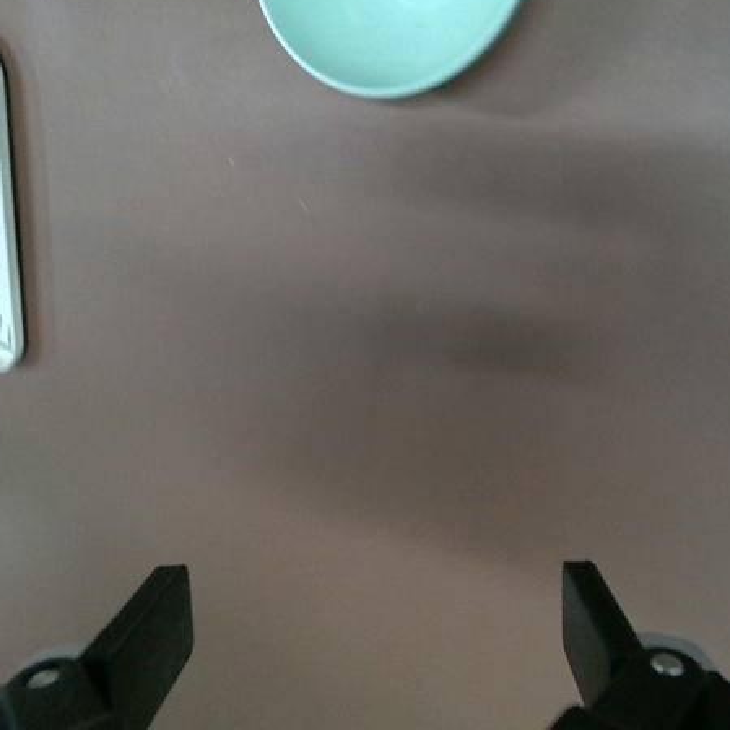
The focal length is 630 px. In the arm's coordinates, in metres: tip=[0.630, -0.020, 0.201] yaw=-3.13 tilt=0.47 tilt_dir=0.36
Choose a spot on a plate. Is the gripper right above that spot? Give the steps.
Plate: at (386, 23)
Spot straight below the gripper: (556, 360)
Error right in the picture: about -0.092 m
Error up in the picture: about 0.172 m
Picture right, in the arm's axes = (cos(yaw), sin(yaw)) = (cos(-3.13), sin(-3.13)) = (-1.000, -0.012)
Picture up, in the arm's axes = (-sin(yaw), cos(yaw)) = (0.012, -1.000)
Move = error right * picture right + error up * picture up = -0.092 * (-1.000, -0.012) + 0.172 * (0.012, -1.000) = (0.094, -0.171) m
Target = tip + move = (0.630, -0.020) + (0.094, -0.171) = (0.724, -0.191) m
Length of the move = sqrt(0.094^2 + (-0.171)^2) = 0.195 m
Lined up (within 0.02 m)? 0.195 >= 0.02, so no
